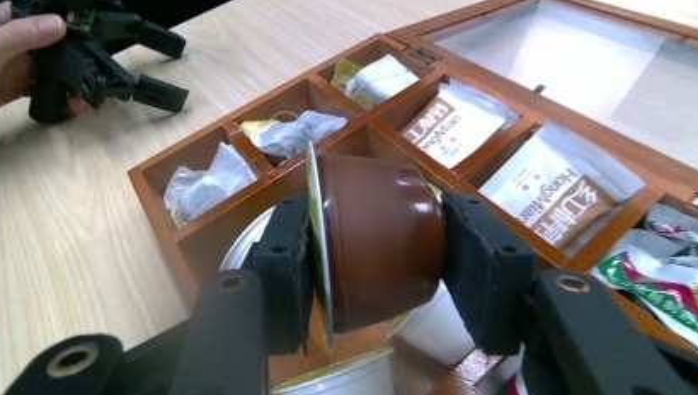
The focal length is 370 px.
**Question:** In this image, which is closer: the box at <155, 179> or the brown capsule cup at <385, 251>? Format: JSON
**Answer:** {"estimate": "brown capsule cup"}

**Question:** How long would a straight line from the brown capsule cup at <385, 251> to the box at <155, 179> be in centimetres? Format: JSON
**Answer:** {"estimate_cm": 18.6}

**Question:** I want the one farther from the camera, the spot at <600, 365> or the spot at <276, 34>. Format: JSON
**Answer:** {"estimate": "spot at <276, 34>"}

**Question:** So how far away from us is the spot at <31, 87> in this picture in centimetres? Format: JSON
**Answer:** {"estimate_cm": 32.8}

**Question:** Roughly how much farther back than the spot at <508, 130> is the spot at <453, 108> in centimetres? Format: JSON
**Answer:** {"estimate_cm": 3.0}

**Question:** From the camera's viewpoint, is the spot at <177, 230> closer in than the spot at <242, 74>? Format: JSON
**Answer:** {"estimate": true}

